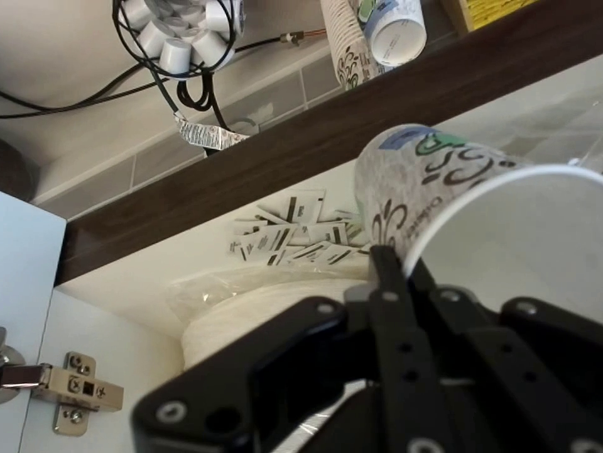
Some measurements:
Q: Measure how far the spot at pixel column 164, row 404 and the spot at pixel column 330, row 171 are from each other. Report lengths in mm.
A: roughly 201 mm
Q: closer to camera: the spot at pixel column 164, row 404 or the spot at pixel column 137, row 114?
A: the spot at pixel column 164, row 404
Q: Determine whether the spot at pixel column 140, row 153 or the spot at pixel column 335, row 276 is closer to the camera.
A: the spot at pixel column 335, row 276
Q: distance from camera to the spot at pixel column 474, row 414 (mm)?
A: roughly 87 mm
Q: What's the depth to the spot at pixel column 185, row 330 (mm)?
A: roughly 396 mm
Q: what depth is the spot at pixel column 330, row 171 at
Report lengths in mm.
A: roughly 272 mm
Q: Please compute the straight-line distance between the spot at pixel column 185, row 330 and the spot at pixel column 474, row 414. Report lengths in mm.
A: roughly 341 mm
